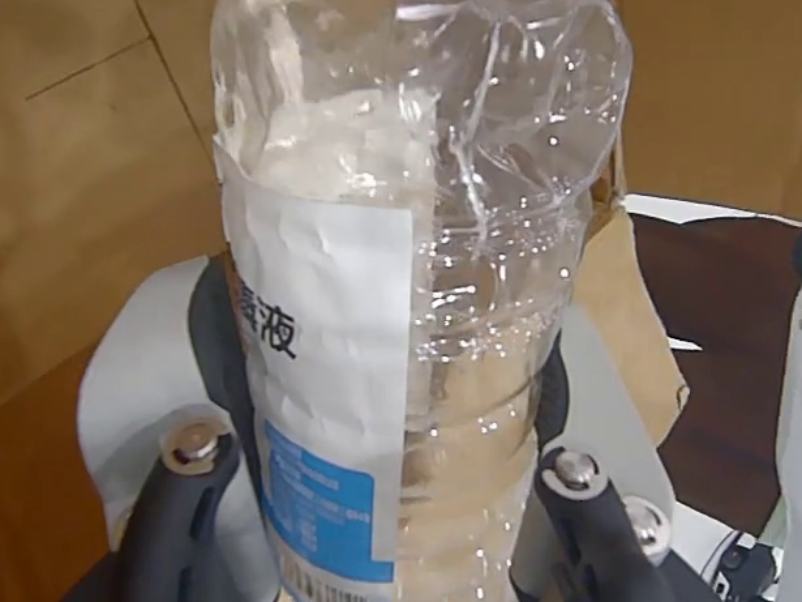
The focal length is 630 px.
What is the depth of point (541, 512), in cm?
8.9
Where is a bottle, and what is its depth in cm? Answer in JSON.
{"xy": [421, 65], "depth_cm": 7.9}
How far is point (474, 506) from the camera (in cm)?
10.9
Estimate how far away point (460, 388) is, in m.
0.10
